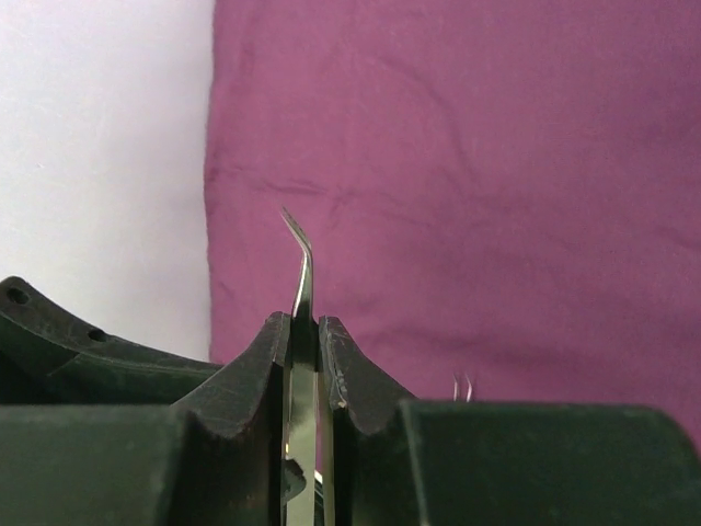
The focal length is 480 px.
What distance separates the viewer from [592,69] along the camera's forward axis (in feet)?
0.95

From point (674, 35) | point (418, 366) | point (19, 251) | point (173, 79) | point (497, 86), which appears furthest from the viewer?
point (173, 79)

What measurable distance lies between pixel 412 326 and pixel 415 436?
0.38 meters

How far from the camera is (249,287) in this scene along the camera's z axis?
1.991ft

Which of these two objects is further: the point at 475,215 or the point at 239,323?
the point at 239,323

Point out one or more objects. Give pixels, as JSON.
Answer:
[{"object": "tweezers", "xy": [302, 287]}]

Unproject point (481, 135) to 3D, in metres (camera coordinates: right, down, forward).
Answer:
(0.093, -0.091, 0.346)

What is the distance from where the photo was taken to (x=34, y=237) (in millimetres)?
541

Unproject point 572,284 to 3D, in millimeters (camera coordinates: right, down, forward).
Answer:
(138, 13, 307)

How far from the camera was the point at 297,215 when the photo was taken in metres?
0.52

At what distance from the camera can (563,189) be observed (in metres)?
0.31

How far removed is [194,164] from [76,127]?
157mm

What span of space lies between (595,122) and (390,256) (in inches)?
7.36

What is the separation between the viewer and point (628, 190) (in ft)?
0.92

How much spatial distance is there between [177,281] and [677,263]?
0.59 meters

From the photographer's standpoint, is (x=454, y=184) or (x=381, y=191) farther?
(x=381, y=191)

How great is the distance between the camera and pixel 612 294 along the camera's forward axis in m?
0.29

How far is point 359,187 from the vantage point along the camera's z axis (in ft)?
1.45
